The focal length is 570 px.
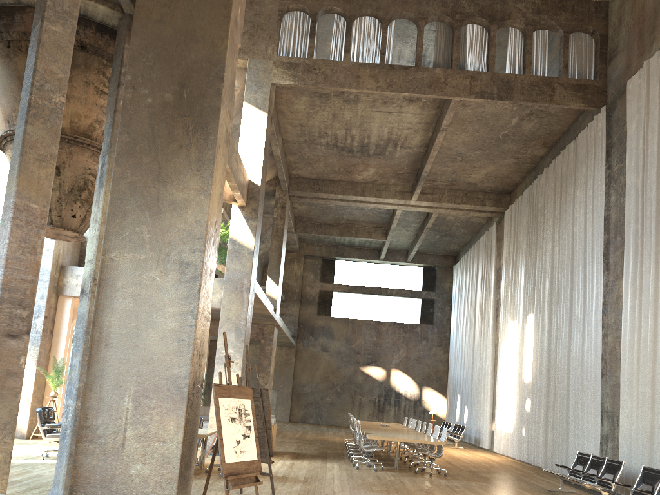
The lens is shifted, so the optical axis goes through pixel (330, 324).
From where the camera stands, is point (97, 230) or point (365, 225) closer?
point (97, 230)

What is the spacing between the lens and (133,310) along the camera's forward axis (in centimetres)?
591

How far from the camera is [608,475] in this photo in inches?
389

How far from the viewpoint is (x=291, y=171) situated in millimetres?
20306

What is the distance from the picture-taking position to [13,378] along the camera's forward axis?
17.1 feet

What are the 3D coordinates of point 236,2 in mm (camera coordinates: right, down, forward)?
(-1073, -3708, 6526)

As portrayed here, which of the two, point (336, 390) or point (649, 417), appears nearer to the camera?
point (649, 417)

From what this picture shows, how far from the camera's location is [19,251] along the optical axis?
17.4 feet

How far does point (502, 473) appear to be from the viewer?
13740mm

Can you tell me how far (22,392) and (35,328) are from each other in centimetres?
146

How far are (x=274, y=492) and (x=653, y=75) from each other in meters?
10.6

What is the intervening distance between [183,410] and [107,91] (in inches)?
205

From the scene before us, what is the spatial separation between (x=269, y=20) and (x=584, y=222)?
29.7 ft

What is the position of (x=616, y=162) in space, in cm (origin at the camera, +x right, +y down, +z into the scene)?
(641, -361, 1268)

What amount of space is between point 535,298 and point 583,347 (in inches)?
144

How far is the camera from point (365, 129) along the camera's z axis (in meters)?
16.7

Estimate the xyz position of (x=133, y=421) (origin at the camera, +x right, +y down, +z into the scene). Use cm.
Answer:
(-201, 99, 577)

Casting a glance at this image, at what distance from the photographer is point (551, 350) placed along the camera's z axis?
50.0ft

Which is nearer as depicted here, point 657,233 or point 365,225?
point 657,233

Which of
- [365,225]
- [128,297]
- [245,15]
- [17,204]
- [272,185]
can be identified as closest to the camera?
[17,204]

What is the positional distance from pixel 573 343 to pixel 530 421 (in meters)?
3.31

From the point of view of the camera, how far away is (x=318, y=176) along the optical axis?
67.5 ft

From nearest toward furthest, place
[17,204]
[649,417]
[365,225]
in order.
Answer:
[17,204], [649,417], [365,225]
